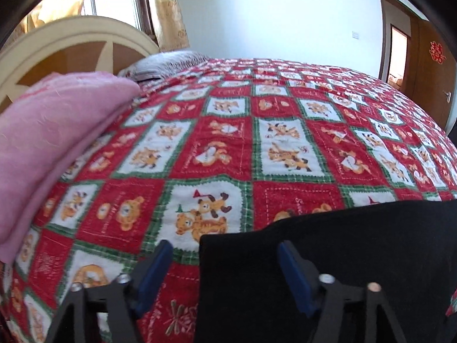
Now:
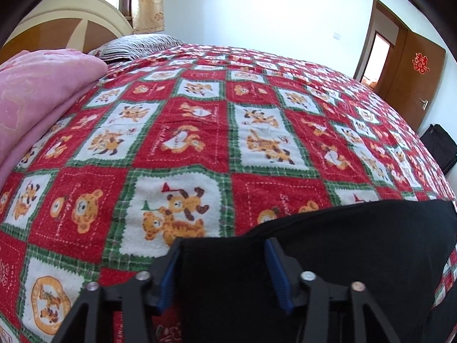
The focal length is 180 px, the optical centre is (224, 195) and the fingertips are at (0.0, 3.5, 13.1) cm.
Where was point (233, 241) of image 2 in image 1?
[246, 235]
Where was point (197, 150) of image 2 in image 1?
[223, 163]
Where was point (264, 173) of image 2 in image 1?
[283, 180]
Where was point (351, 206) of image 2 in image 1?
[364, 207]
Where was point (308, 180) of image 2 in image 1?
[323, 185]
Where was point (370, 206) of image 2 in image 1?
[384, 206]
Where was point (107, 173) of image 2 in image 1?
[148, 183]
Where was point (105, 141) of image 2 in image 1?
[145, 157]
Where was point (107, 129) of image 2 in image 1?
[145, 146]
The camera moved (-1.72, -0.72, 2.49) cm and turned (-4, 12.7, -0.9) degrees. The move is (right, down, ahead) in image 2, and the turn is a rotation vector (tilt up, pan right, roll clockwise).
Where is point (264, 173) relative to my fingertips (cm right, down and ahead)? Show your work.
Match in image 1: (283, 180)
Lens distortion: small
Corrected for the turn = (283, 180) rotated by (4, -12.7, 0.9) degrees = (242, 169)
Shift in x = 242 - 264 = -22 px
Pixels from centre = 242 - 224 = 18 px
Depth = (focal length * move right - pixels from centre * move ahead) / shift = (180 * (-1.72) - 18 * 2.49) / (-22) = (-309.6 - 44.82) / (-22) = -354.42 / (-22) = 16.1 cm
Right of the camera = (x - centre x) * depth / focal length = (264 - 224) * 16.1 / 180 = 3.6 cm
Down from the camera = (y - centre y) * depth / focal length = (173 - 195) * 16.1 / 180 = -2.0 cm
From the fingertips = (right, down, depth) - fingertips = (3.6, -2.0, 16.1) - (0.0, 3.5, 13.1) = (3.6, -5.5, 3.0) cm
If I closed now, would that point be between the fingertips? no
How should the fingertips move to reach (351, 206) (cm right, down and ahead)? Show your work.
Match in image 1: (364, 207)
Lens distortion: too large to triangulate
Depth by eye ~ 13.6 cm
Right of the camera ~ 11.8 cm
Down from the camera ~ 1.0 cm
From the fingertips = (right, down, depth) - fingertips = (11.8, 1.0, 13.6) - (0.0, 3.5, 13.1) = (11.8, -2.5, 0.5) cm
If I closed now, would that point be between the fingertips? no
